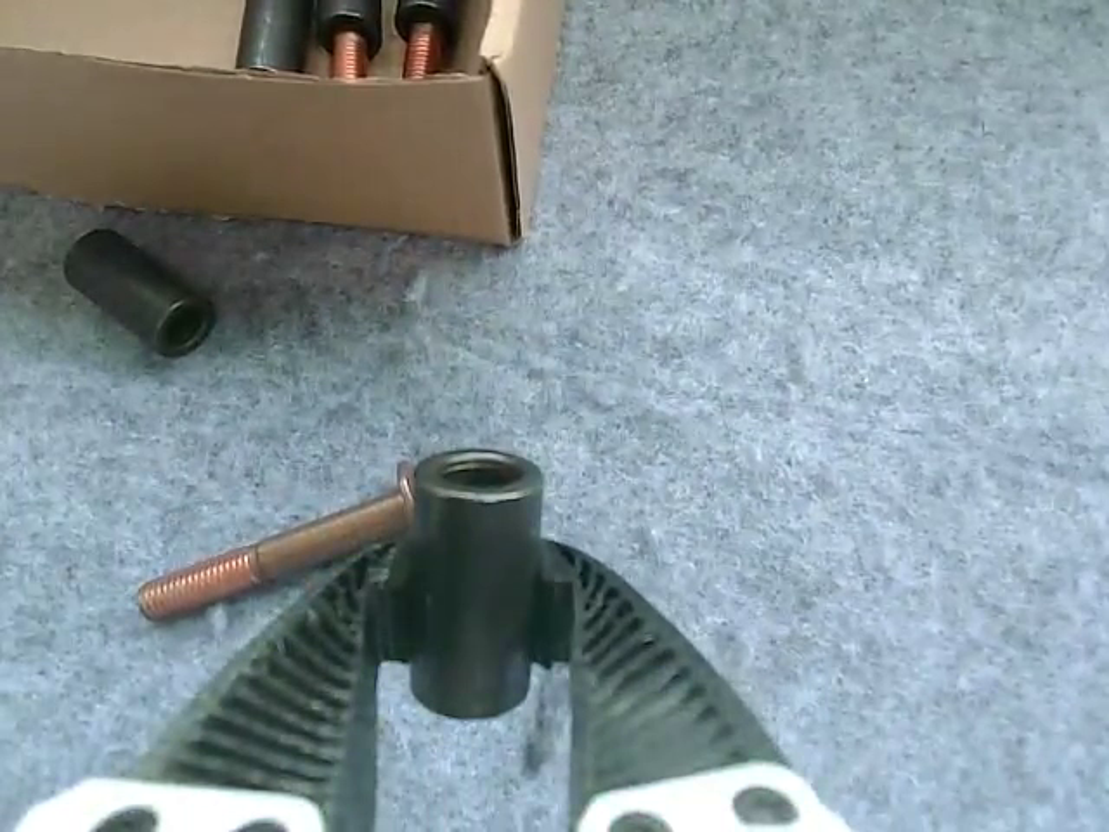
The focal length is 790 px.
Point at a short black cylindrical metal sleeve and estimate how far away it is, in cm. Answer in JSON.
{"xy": [470, 520], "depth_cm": 10.8}
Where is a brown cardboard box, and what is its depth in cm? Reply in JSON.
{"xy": [260, 132], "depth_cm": 16.9}
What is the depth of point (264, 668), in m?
0.09
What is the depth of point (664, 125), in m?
0.22
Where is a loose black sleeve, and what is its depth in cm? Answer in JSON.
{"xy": [142, 295], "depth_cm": 19.1}
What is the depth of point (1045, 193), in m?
0.21
